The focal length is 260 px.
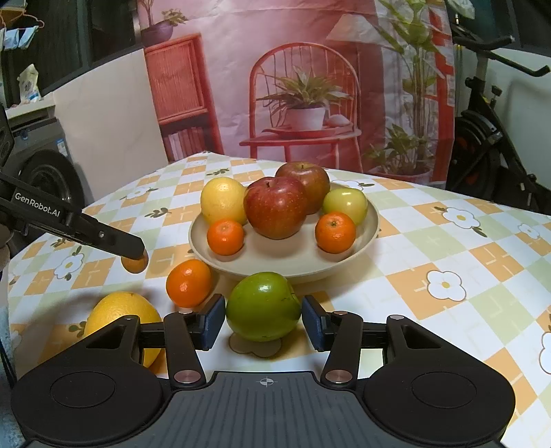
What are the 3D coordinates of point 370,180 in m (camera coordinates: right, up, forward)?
(0.172, 0.099, 0.384)

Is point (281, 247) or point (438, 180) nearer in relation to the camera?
point (281, 247)

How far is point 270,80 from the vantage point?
752 millimetres

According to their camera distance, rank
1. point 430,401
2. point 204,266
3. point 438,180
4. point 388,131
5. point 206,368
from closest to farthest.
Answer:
point 430,401 → point 206,368 → point 204,266 → point 388,131 → point 438,180

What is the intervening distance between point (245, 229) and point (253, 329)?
0.165 m

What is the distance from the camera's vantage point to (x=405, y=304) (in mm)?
173

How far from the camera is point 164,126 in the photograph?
798mm

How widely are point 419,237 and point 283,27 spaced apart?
827 mm

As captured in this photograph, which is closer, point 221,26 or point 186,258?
point 186,258

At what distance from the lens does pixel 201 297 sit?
0.644 feet

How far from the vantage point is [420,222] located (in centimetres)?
26.3

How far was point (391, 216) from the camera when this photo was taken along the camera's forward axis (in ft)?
0.924

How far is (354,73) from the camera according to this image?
745mm

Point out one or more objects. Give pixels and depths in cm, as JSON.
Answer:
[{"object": "green apple", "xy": [263, 306], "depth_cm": 13.3}]

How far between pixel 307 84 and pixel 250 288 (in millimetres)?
864

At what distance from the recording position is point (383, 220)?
279 mm

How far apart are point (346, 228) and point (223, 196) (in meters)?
0.127

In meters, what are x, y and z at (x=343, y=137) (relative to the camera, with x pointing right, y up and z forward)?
(0.300, 0.392, 0.883)
